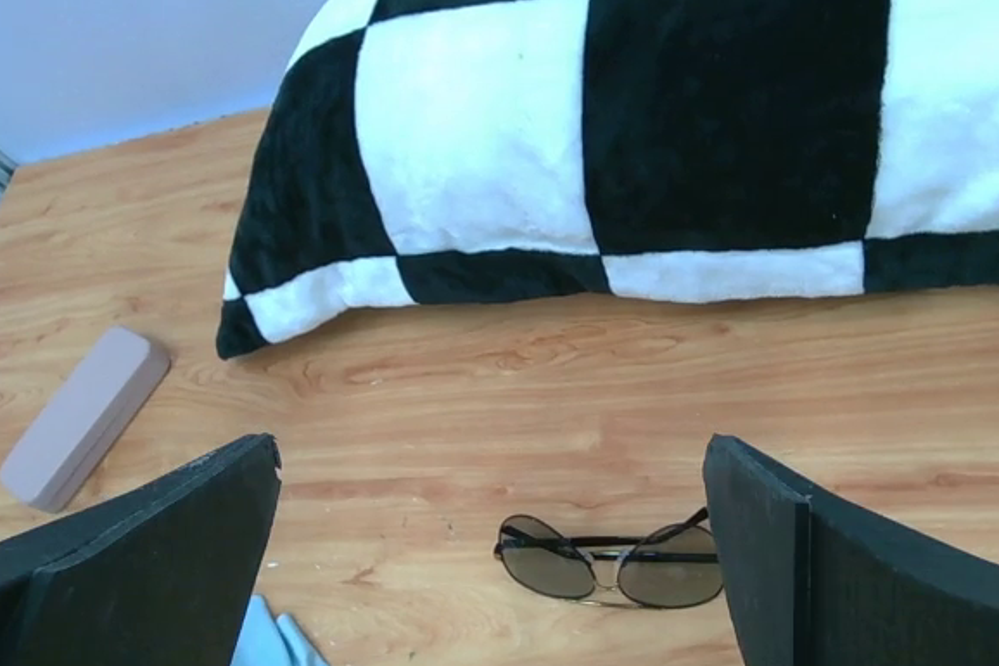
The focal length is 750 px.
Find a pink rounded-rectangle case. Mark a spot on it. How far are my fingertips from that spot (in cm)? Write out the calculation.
Where the fingertips would meet: pixel (487, 453), depth ≈ 14.9 cm
Pink rounded-rectangle case: pixel (85, 414), depth ≈ 62.3 cm
Forward = object depth - fingertip depth = 62.3 - 14.9 = 47.4 cm
Right of the fingertips ≈ -35.8 cm
Down from the fingertips ≈ 3.0 cm
Distance = sqrt(forward^2 + right^2 + down^2) = sqrt(47.4^2 + (-35.8)^2 + 3.0^2) = 59.5 cm
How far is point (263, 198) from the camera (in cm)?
51.5
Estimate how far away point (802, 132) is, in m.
0.369
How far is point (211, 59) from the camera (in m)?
0.777
